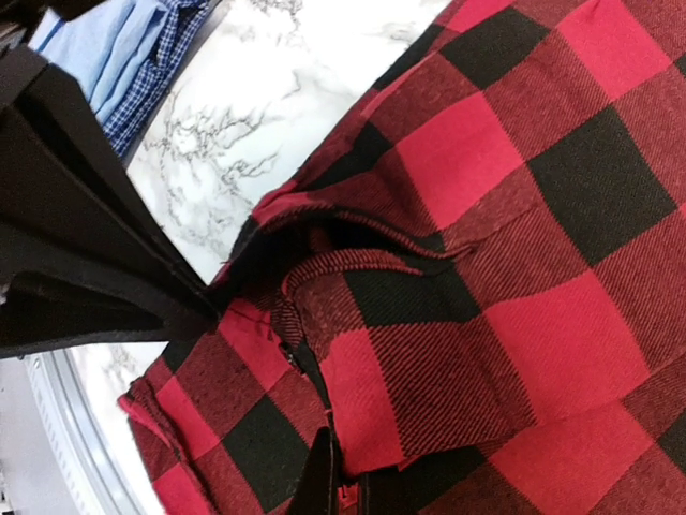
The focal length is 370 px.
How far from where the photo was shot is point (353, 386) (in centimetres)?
7.6

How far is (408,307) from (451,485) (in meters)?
0.063

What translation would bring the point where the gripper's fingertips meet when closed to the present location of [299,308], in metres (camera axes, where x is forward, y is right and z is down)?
(0.001, -0.010, -0.038)

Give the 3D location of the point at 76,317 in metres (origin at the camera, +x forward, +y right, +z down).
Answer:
(0.081, -0.069, 0.017)

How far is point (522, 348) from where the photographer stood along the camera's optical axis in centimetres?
8.8

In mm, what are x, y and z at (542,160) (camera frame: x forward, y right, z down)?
(101, 65, -30)

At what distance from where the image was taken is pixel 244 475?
0.136m

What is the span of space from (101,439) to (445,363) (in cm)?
26.0

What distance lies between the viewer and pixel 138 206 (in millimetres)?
82

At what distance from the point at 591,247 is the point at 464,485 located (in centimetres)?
8.2

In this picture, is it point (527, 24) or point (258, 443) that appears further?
point (258, 443)

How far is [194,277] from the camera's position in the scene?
98mm

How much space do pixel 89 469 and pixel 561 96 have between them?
37.2 centimetres

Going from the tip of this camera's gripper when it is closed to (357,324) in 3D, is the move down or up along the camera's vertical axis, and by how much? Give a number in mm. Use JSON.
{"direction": "up", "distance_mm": 36}

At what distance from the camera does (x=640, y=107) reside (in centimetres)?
8.1

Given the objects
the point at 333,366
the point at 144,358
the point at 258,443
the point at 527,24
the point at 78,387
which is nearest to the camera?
the point at 333,366

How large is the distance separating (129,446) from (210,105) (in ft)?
0.724

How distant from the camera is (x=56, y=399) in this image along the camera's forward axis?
0.257 m

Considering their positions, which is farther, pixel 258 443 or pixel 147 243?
pixel 258 443

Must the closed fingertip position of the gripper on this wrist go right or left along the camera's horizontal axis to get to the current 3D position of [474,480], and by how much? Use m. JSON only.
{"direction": "right", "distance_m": 0.042}

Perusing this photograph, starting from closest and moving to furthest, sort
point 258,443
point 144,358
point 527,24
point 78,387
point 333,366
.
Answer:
point 333,366, point 527,24, point 258,443, point 144,358, point 78,387

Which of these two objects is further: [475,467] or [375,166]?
[375,166]

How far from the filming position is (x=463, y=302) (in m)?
0.099

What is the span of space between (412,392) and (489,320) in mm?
35

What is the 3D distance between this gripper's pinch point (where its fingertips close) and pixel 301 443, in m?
0.042

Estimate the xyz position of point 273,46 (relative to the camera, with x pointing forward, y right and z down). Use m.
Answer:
(0.185, -0.034, -0.118)

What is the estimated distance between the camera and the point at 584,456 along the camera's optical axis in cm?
8.3
